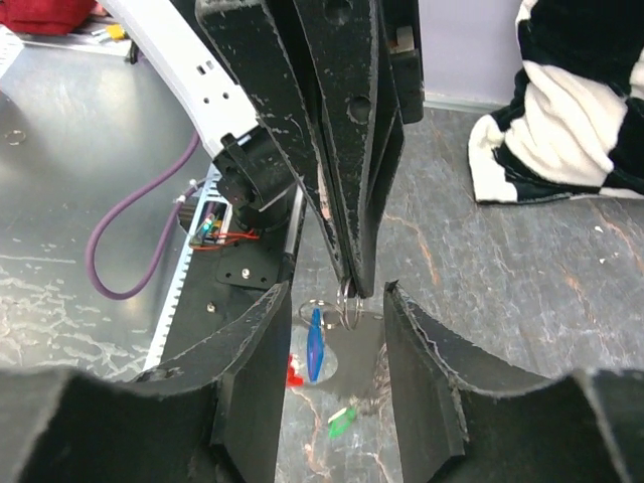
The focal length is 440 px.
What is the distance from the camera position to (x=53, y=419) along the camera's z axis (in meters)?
0.032

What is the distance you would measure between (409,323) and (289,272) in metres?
0.409

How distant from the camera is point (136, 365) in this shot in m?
0.448

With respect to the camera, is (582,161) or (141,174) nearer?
(582,161)

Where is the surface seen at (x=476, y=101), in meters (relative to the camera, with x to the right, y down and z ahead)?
(0.237, -0.215, 0.654)

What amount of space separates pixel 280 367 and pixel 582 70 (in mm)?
506

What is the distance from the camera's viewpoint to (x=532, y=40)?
1.629ft

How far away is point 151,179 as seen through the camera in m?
0.563

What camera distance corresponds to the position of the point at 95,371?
0.445 meters

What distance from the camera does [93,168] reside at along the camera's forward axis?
0.569 metres

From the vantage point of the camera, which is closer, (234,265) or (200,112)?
(200,112)

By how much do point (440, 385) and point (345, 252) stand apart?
0.108m

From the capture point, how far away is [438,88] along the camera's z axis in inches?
26.37

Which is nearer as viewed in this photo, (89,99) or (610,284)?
(610,284)

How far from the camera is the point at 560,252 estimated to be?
52.7cm

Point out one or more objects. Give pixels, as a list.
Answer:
- green key [341,420]

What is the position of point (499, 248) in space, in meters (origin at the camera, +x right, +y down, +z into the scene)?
(0.220, 0.008, 0.528)

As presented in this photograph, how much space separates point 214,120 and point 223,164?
1.76 inches
